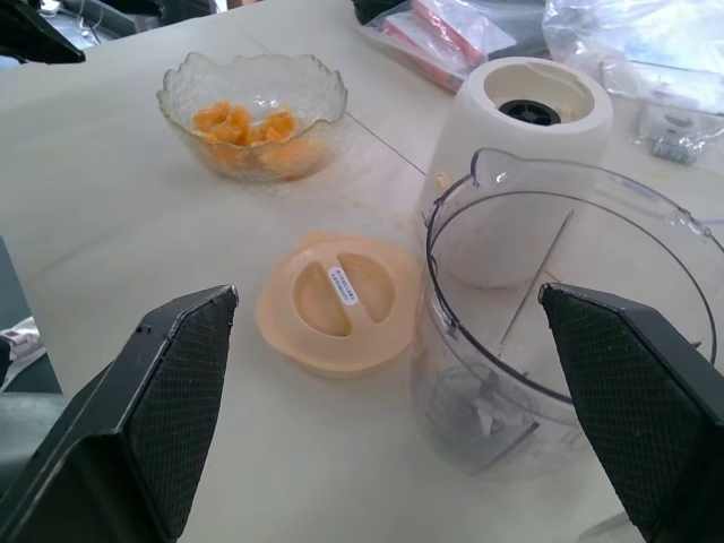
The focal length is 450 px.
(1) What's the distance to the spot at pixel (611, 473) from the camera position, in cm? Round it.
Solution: 7 cm, roughly.
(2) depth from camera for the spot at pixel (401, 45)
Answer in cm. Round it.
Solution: Its depth is about 55 cm.
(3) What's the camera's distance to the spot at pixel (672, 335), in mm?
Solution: Looks like 69 mm.
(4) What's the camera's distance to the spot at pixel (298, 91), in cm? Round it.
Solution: Close to 48 cm.
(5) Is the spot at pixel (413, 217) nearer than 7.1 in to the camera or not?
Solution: no
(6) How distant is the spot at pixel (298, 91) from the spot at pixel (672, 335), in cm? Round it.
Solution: It comes to 47 cm.
